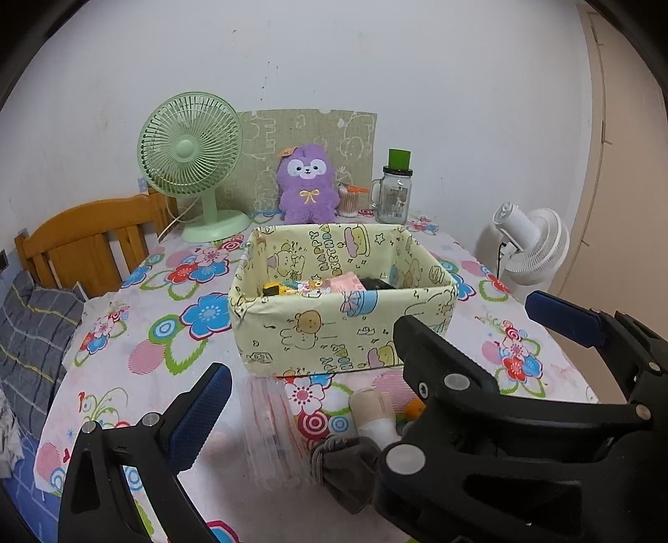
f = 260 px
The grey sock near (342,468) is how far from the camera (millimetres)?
about 135 mm
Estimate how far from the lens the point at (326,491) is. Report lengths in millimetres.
about 151 mm
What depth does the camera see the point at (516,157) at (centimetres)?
about 65.9 cm
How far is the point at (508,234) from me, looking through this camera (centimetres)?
about 66.1 cm
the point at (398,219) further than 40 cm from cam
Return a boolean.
true
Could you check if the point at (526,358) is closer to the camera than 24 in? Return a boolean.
true
